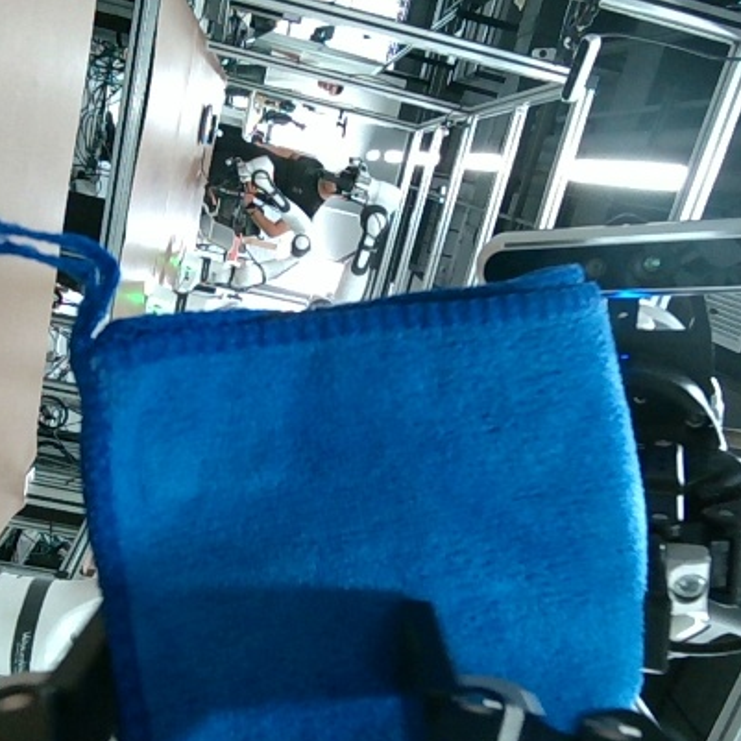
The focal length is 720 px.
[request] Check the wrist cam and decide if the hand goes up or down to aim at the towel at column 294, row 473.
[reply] Up, in the image.
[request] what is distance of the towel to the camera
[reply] Close to 0.138 m.
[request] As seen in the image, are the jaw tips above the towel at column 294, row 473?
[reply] No.
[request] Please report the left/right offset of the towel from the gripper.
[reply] Estimate: 0.007 m to the right.
